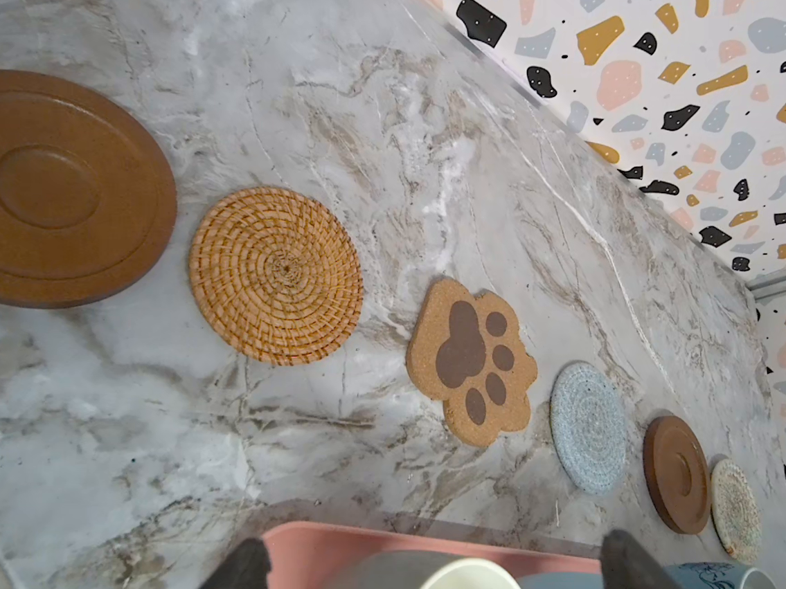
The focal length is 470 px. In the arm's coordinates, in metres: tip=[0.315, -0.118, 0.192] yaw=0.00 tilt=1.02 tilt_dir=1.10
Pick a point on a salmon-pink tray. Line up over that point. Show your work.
Salmon-pink tray: pixel (314, 549)
Where the gripper would land: (203, 538)
Error right in the image ~ 0.055 m
Error up in the image ~ -0.007 m
Image right, in the arm's axes = (cos(yaw), sin(yaw)) = (cos(0.00), sin(0.00)) = (1.000, 0.000)
Image up, in the arm's axes = (-sin(yaw), cos(yaw)) = (0.000, 1.000)
Move = error right * image right + error up * image up = 0.055 * (1.000, 0.000) + (-0.007) * (0.000, 1.000) = (0.055, -0.007) m
Goal = tip + move = (0.315, -0.118) + (0.055, -0.007) = (0.370, -0.125) m
Distance to move = sqrt(0.055**2 + (-0.007)**2) = 0.055 m
Lined up already (within 0.02 m)? 0.055 >= 0.02, so no
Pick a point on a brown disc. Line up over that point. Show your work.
Brown disc: pixel (23, 183)
Where the gripper would land: (203, 538)
Error right in the image ~ -0.106 m
Error up in the image ~ 0.143 m
Image right, in the arm's axes = (cos(yaw), sin(yaw)) = (cos(0.00), sin(0.00)) = (1.000, 0.000)
Image up, in the arm's axes = (-sin(yaw), cos(yaw)) = (0.000, 1.000)
Move = error right * image right + error up * image up = -0.106 * (1.000, 0.000) + 0.143 * (0.000, 1.000) = (-0.106, 0.143) m
Goal = tip + move = (0.315, -0.118) + (-0.106, 0.143) = (0.209, 0.025) m
Distance to move = sqrt((-0.106)**2 + 0.143**2) = 0.178 m
Lined up already (within 0.02 m)? 0.178 >= 0.02, so no
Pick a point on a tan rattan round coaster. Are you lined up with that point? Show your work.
Tan rattan round coaster: pixel (277, 279)
Where the gripper would land: (203, 538)
Error right in the image ~ 0.016 m
Error up in the image ~ 0.131 m
Image right, in the arm's axes = (cos(yaw), sin(yaw)) = (cos(0.00), sin(0.00)) = (1.000, 0.000)
Image up, in the arm's axes = (-sin(yaw), cos(yaw)) = (0.000, 1.000)
Move = error right * image right + error up * image up = 0.016 * (1.000, 0.000) + 0.131 * (0.000, 1.000) = (0.016, 0.131) m
Goal = tip + move = (0.315, -0.118) + (0.016, 0.131) = (0.331, 0.013) m
Distance to move = sqrt(0.016**2 + 0.131**2) = 0.132 m
Lined up (within 0.02 m)? 0.132 >= 0.02, so no
